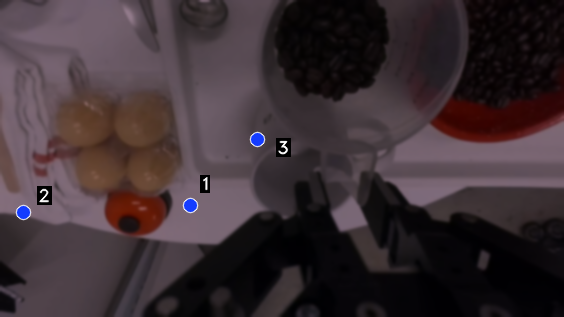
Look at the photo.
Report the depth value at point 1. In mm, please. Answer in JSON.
{"estimate_mm": 388}
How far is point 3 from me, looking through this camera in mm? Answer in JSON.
{"estimate_mm": 268}
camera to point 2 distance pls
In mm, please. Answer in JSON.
{"estimate_mm": 350}
